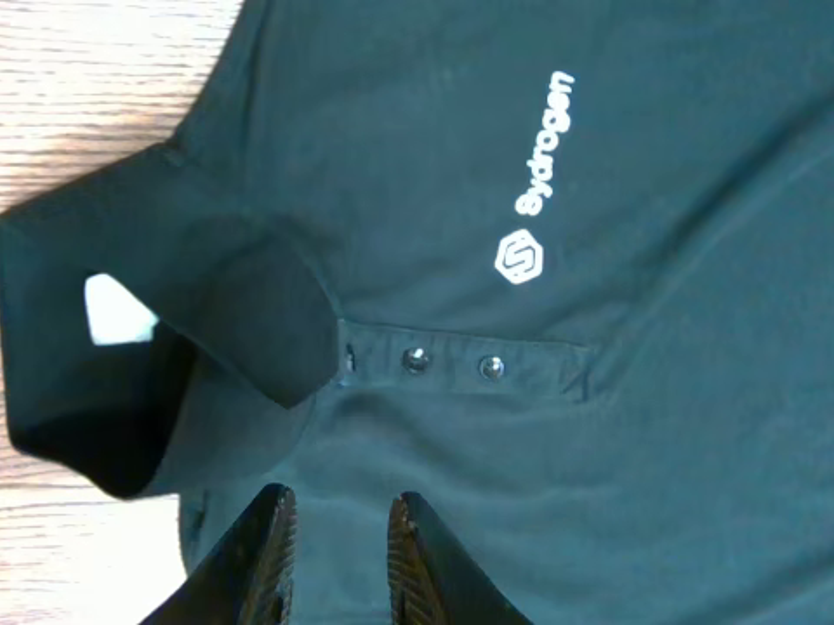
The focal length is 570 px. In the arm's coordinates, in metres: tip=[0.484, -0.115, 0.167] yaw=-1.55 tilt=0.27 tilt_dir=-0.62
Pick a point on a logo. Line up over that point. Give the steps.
Logo: pixel (520, 261)
Going straight down, the gripper lands at: (285, 305)
Offset right in the picture ≈ 0.114 m
Offset up in the picture ≈ 0.016 m
Picture right, in the arm's axes = (cos(yaw), sin(yaw)) = (cos(-1.55), sin(-1.55)) = (0.021, -1.000)
Picture up, in the arm's axes = (-sin(yaw), cos(yaw)) = (1.000, 0.021)
Move = offset right × picture right + offset up × picture up = 0.114 × (0.021, -1.000) + 0.016 × (1.000, 0.021) = (0.018, -0.114) m
New position = tip + move = (0.484, -0.115) + (0.018, -0.114) = (0.502, -0.229) m
Length of the move = √(0.018² + (-0.114)²) = 0.115 m
Lined up to begin with (within 0.02 m)? 0.115 ≥ 0.02, so no
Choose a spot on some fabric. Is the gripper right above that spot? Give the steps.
Fabric: pixel (570, 188)
Going straight down, the gripper lands at: (285, 305)
Offset right in the picture ≈ 0.136 m
Offset up in the picture ≈ 0.050 m
Picture right, in the arm's axes = (cos(yaw), sin(yaw)) = (cos(-1.55), sin(-1.55)) = (0.021, -1.000)
Picture up, in the arm's axes = (-sin(yaw), cos(yaw)) = (1.000, 0.021)
Move = offset right × picture right + offset up × picture up = 0.136 × (0.021, -1.000) + 0.050 × (1.000, 0.021) = (0.053, -0.135) m
New position = tip + move = (0.484, -0.115) + (0.053, -0.135) = (0.537, -0.250) m
Length of the move = √(0.053² + (-0.135)²) = 0.145 m
Lined up (within 0.02 m)? 0.145 ≥ 0.02, so no
